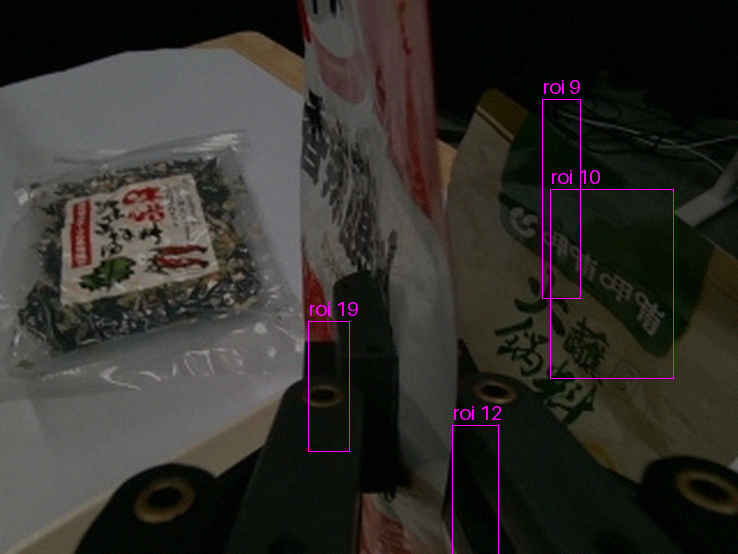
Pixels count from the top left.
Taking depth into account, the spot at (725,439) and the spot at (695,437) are 1.0 centimeters apart.
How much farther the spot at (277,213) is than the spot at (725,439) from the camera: 25.3 centimeters.
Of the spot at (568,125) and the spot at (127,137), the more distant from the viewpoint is the spot at (568,125).
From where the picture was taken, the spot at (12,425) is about 26.1 centimeters away.
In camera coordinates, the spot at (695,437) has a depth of 14.7 centimeters.
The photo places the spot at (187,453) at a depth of 20.3 centimeters.
